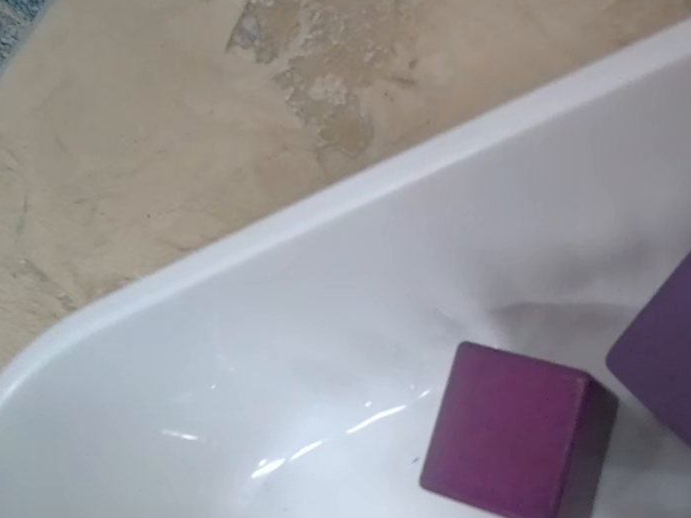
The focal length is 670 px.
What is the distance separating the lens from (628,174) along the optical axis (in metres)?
0.119

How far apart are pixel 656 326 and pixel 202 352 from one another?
3.60 inches

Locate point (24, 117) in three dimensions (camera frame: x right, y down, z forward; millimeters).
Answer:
(-106, -45, 297)

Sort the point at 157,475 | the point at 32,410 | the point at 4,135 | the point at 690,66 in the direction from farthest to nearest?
1. the point at 4,135
2. the point at 157,475
3. the point at 32,410
4. the point at 690,66

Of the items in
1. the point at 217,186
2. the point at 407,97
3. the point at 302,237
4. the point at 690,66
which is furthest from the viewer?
the point at 217,186

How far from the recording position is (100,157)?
0.270 m

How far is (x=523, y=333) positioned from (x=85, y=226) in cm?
16.1

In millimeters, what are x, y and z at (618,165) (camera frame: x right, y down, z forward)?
(49, -17, 117)

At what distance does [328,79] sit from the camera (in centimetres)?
22.8

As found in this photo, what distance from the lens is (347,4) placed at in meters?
0.234

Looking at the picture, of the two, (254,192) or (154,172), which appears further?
(154,172)

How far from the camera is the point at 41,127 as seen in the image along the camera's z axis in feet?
0.955

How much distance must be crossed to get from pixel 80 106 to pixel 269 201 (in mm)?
94

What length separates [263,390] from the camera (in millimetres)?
173

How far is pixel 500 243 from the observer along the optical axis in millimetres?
135

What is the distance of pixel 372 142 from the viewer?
8.29 inches

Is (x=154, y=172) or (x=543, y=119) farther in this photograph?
(x=154, y=172)

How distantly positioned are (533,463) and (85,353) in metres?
0.085

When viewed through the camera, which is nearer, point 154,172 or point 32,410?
point 32,410

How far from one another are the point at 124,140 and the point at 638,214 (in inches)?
7.43

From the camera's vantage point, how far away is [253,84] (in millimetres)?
244

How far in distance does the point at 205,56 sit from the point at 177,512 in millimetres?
143

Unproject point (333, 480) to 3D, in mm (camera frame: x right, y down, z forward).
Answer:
(-2, 53, 178)
